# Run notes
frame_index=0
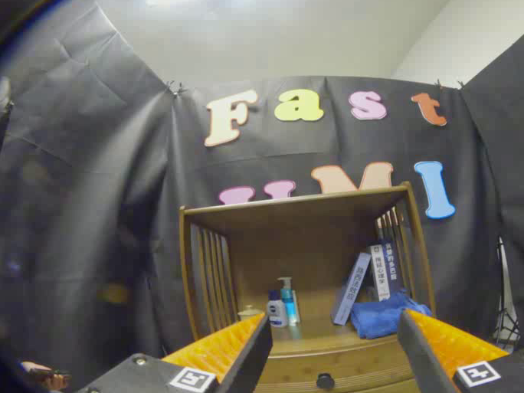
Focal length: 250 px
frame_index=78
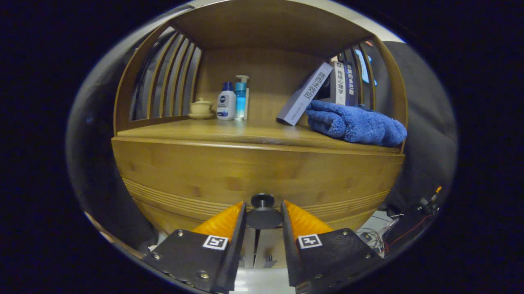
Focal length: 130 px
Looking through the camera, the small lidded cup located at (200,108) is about 14.9 inches away.
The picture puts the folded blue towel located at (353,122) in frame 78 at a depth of 6.2 inches.
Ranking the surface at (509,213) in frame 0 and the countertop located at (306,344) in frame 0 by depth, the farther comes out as the surface at (509,213) in frame 0.
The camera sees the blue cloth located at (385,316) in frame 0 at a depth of 17.2 inches.
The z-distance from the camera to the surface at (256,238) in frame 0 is 35.3 inches.
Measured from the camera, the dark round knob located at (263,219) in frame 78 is 4.7 inches away.
